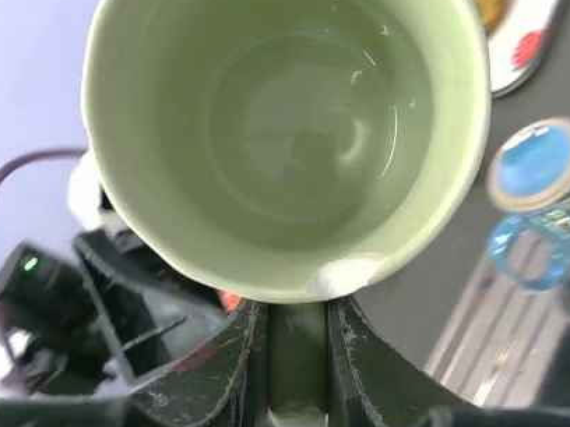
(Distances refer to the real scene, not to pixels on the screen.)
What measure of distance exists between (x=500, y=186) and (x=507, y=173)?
0.012 meters

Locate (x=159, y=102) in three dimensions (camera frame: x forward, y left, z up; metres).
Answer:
(0.141, 0.031, 0.028)

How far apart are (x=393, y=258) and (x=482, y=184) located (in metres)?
0.525

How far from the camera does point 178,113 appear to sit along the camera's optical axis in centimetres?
14.7

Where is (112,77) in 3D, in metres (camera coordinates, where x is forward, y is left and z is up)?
(0.122, 0.038, 0.030)

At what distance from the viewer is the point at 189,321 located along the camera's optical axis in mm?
319

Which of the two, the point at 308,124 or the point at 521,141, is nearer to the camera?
the point at 308,124

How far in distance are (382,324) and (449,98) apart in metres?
0.531

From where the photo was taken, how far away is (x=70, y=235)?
845 mm

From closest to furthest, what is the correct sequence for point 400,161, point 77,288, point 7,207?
point 400,161 → point 77,288 → point 7,207

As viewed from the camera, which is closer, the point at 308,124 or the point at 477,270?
the point at 308,124

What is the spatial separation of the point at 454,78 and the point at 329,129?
4.6 cm

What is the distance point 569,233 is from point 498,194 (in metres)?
0.061

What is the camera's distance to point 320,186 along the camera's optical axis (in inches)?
6.36

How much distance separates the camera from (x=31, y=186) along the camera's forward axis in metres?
0.814

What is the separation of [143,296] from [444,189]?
0.835ft

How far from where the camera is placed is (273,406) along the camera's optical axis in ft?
0.410

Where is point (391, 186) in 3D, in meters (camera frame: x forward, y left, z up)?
(0.153, -0.030, 0.008)

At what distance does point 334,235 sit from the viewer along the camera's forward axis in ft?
0.511

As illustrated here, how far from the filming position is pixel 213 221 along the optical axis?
148 millimetres

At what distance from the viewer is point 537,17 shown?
65.0 cm

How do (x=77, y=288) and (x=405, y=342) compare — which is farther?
(x=405, y=342)

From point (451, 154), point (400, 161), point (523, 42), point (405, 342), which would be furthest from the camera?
point (523, 42)
